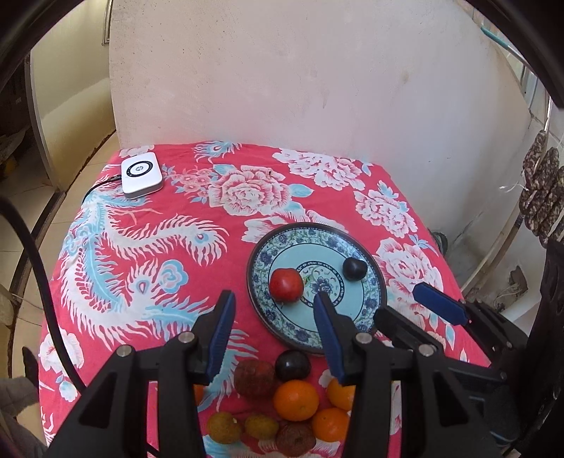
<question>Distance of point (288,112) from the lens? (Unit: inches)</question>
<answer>12.8 in</answer>
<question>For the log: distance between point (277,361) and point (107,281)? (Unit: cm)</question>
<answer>17.9 cm</answer>
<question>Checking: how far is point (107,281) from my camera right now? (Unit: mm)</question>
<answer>169 mm</answer>
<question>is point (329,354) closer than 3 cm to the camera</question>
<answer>No</answer>
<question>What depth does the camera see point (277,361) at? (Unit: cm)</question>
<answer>14.8 cm</answer>
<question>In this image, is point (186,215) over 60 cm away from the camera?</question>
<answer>No</answer>
